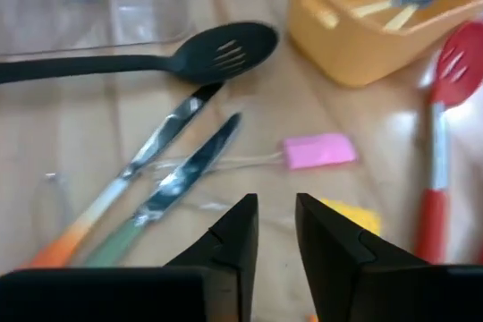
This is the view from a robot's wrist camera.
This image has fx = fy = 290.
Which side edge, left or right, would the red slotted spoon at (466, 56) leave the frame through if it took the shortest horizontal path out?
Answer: Right
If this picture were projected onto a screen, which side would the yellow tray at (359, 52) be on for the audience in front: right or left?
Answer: Right
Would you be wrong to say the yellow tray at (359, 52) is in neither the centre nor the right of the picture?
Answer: Yes
